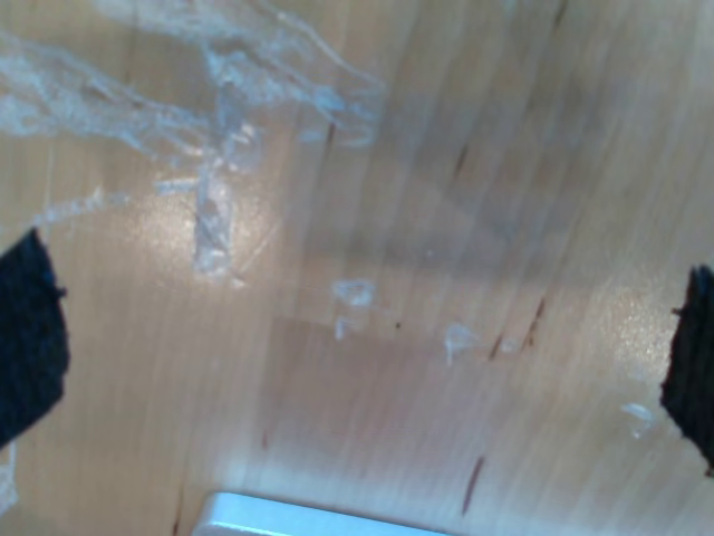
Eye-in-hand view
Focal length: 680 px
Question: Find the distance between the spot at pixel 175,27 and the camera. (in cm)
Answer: ~10 cm

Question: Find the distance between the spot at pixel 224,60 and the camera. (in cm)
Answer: ~11 cm

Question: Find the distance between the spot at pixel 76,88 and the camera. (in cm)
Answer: ~11 cm

